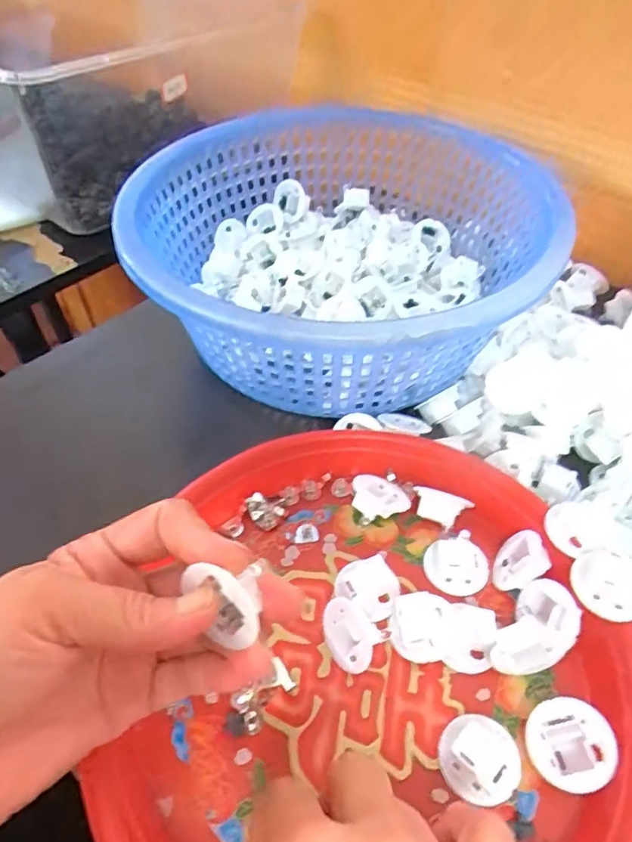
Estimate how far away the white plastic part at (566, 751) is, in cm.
23.3
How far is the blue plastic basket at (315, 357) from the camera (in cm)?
39.1
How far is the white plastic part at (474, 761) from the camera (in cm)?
23.3
